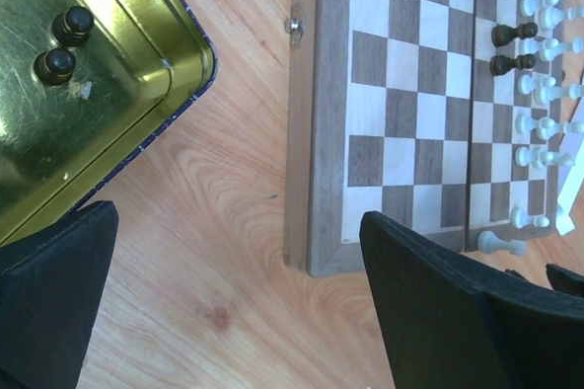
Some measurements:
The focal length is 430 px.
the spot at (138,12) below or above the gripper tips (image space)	above
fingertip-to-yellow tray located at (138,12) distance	4.3 inches
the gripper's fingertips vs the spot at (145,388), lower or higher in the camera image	higher
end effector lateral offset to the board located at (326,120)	1.9 inches to the right
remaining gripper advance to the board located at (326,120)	3.7 inches
